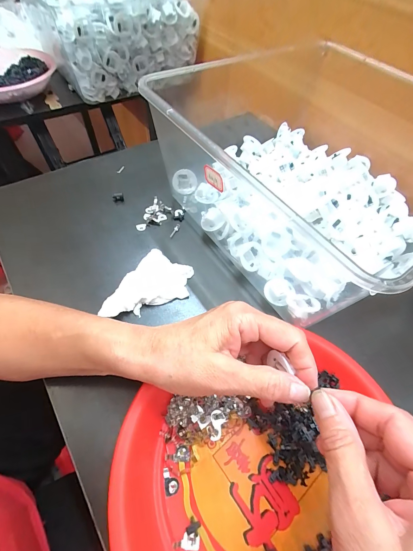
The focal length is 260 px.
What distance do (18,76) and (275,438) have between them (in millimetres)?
744

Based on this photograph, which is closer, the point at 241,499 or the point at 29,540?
the point at 241,499

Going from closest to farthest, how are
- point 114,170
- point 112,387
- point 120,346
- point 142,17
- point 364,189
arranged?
point 120,346 → point 112,387 → point 364,189 → point 114,170 → point 142,17

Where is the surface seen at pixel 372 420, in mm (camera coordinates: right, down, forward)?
(92, 81, 144)

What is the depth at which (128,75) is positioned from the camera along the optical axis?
50.9 centimetres

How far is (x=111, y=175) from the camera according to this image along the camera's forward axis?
15.88 inches

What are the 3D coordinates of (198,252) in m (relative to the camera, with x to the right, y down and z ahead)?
(-0.011, -0.030, 0.336)

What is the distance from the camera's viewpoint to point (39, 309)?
0.222 meters

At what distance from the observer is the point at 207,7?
49.4 cm

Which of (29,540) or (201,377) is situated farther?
(29,540)

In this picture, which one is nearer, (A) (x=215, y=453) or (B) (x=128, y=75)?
(A) (x=215, y=453)

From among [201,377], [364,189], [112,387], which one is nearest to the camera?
[201,377]

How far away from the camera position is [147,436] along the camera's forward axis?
21.0 centimetres

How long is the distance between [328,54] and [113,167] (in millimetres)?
353

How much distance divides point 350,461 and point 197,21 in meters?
0.720

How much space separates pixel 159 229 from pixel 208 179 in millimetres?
126

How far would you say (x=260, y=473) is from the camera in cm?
20.7

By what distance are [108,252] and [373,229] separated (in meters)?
0.331

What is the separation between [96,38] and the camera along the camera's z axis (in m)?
0.444

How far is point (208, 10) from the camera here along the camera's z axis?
1.633ft

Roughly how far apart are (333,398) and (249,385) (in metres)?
0.051

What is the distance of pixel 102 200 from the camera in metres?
0.372

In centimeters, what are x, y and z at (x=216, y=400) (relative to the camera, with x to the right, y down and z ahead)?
(0.9, 11.1, 23.0)
